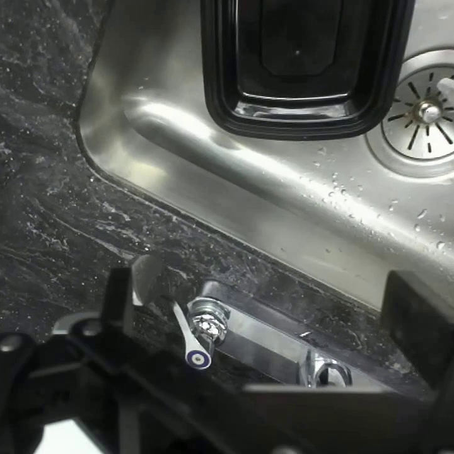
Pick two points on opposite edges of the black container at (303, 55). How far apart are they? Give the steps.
Physical size ≈ 15.0 cm
Edge pixels: (203, 69), (399, 69)
Size in the image = 399 − 203 = 196 px
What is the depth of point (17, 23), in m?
0.305
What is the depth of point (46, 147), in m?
0.345
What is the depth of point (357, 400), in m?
0.093
